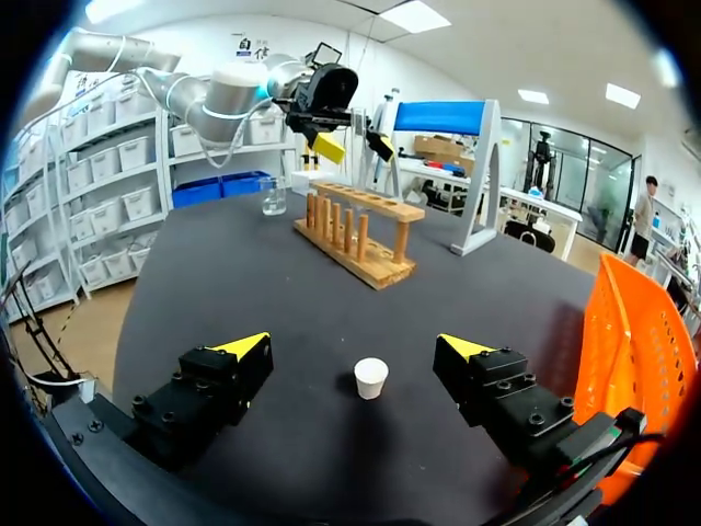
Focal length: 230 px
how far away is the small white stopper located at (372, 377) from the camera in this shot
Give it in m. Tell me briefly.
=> I'd estimate 0.128 meters.
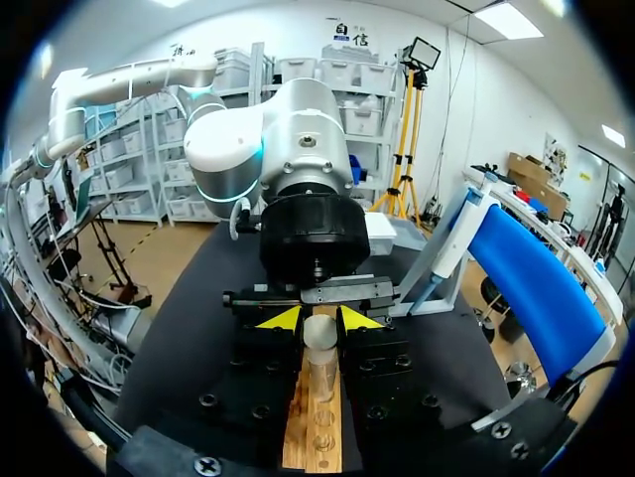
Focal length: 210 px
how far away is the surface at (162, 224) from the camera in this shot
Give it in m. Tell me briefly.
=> I'd estimate 2.038 meters.
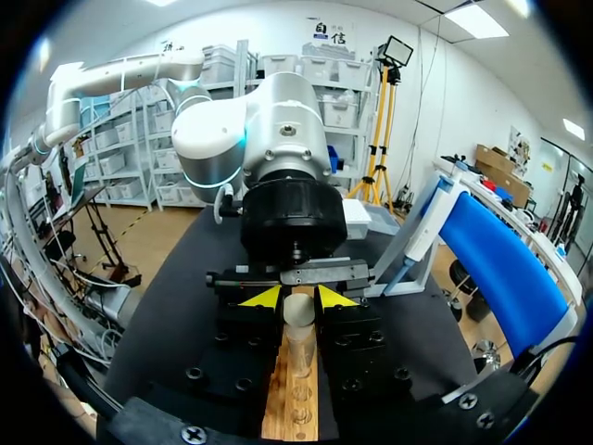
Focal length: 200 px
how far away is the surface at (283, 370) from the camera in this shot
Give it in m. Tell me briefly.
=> I'd estimate 0.217 meters.
